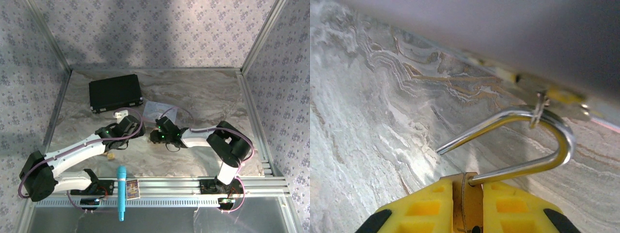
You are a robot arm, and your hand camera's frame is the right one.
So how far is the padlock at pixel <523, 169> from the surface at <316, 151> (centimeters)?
My estimate is 22 centimeters.
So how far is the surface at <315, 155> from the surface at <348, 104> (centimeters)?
My estimate is 8 centimeters.
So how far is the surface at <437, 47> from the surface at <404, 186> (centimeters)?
My estimate is 10 centimeters.
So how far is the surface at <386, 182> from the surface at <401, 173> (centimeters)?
My estimate is 2 centimeters.
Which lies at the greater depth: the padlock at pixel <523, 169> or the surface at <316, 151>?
Farther: the surface at <316, 151>
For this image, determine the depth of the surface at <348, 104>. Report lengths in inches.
Roughly 7 inches.
